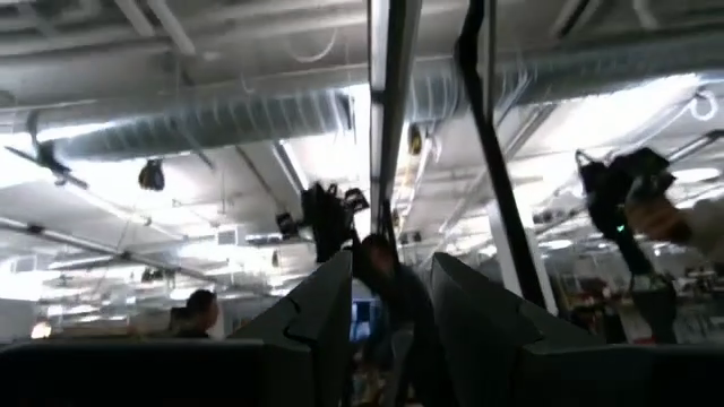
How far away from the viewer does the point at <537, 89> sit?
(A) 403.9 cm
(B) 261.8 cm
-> (B) 261.8 cm
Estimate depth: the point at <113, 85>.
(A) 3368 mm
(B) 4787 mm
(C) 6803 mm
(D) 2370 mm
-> (D) 2370 mm
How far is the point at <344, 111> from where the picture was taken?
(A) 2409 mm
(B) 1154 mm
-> (A) 2409 mm
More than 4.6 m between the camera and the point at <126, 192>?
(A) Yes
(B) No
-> (B) No
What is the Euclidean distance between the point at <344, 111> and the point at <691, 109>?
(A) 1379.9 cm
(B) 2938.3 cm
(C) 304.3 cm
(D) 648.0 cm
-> (C) 304.3 cm
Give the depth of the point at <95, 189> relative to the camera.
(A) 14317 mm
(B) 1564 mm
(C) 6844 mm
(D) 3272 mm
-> (D) 3272 mm
